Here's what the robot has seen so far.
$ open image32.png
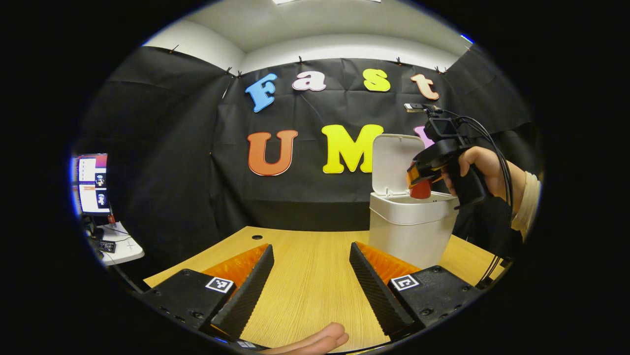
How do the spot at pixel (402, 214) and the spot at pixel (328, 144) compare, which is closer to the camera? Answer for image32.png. spot at pixel (402, 214)
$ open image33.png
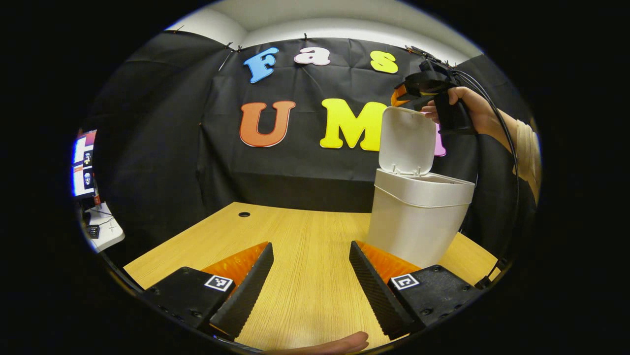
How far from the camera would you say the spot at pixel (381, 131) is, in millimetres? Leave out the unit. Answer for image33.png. 351
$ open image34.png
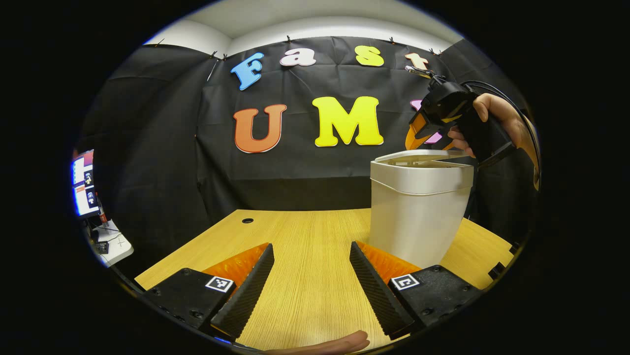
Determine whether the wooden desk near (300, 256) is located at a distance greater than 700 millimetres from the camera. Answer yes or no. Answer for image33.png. no
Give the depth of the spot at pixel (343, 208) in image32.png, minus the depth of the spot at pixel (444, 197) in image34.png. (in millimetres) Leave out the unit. 577
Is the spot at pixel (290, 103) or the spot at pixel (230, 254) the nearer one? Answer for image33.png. spot at pixel (230, 254)
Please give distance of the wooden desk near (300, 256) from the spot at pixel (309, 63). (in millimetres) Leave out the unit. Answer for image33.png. 1037
